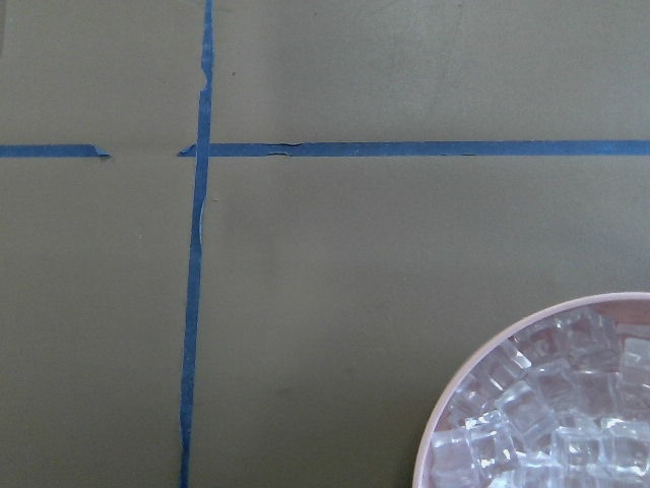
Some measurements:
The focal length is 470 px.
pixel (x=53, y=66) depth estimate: 37.2cm
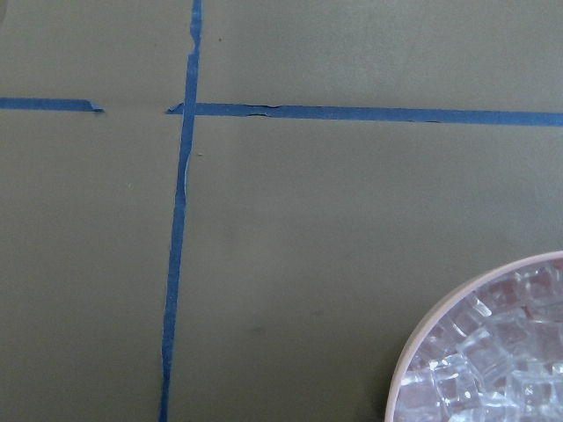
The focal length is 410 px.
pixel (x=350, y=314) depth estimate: 30.9cm
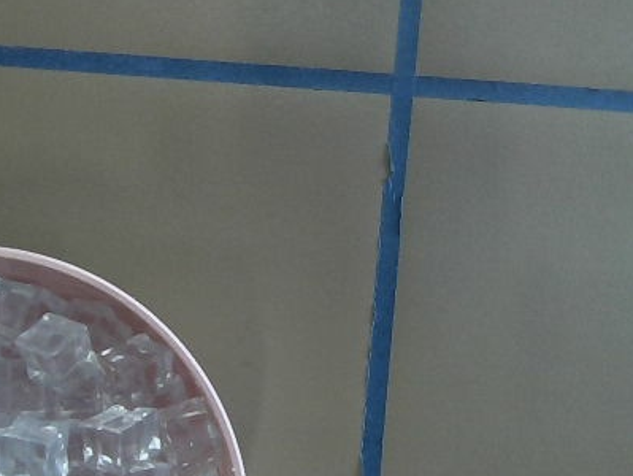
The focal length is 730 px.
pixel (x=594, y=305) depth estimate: 35.8cm
